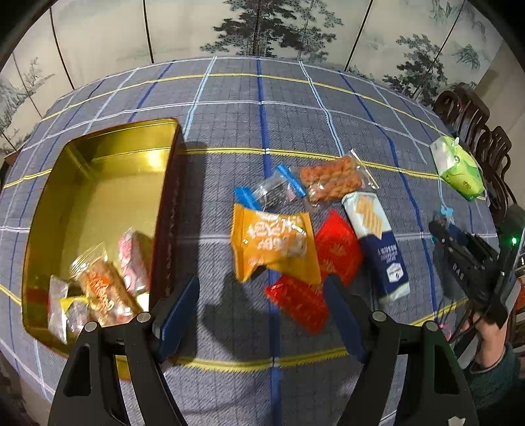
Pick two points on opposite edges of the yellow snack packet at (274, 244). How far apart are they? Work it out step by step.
True size ≈ 6.8 cm
Opposite edges: (231, 242), (314, 246)
Size in pixels = √((314 − 231)² + (246 − 242)²) = 83 px
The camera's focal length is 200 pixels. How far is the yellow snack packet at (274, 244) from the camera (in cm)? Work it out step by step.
Distance = focal length × true size / size in pixels = 200 × 6.8 / 83 = 16.4 cm
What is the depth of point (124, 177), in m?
0.195
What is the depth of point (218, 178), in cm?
20.5
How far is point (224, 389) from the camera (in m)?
0.121
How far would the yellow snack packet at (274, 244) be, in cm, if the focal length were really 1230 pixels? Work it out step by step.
Distance = focal length × true size / size in pixels = 1230 × 6.8 / 83 = 100.8 cm
